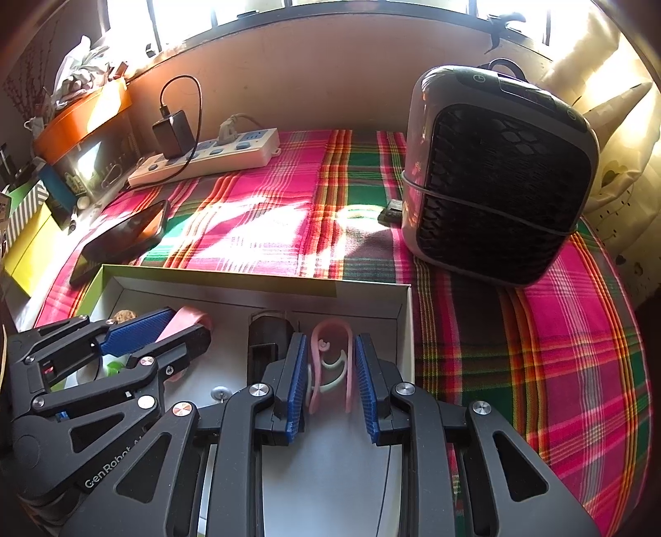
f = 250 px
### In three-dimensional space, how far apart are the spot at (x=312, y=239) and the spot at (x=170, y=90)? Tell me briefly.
Around 465 millimetres.

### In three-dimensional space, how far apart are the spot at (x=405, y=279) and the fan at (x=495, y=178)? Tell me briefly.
Around 90 millimetres.

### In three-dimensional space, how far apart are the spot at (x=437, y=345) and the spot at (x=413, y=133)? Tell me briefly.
Around 122 millimetres.

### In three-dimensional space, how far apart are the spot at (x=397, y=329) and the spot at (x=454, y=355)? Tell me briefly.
Around 39 millimetres.

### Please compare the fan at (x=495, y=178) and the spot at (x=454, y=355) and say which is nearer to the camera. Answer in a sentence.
The nearer one is the fan at (x=495, y=178).

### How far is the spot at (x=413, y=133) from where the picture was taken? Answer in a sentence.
Its depth is about 118 millimetres.

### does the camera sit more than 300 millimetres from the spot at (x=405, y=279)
no

